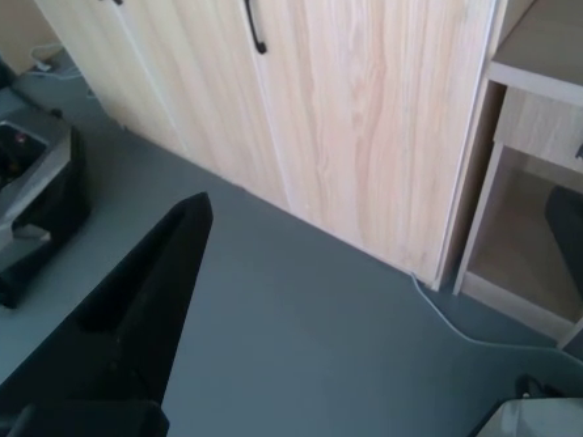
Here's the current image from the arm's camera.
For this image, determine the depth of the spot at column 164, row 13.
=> 81.0 centimetres
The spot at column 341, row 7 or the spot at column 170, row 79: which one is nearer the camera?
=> The spot at column 341, row 7
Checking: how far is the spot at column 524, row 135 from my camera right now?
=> 54.0 centimetres
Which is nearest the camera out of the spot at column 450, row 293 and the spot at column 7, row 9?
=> The spot at column 450, row 293
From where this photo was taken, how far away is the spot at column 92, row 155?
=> 137.7 centimetres
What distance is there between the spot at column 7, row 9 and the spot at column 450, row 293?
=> 159.4 centimetres
